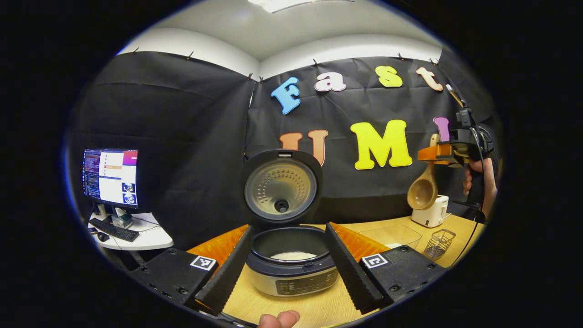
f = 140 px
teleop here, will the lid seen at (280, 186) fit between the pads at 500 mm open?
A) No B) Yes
B
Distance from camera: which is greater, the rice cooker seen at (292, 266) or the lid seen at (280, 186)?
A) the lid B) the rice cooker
A
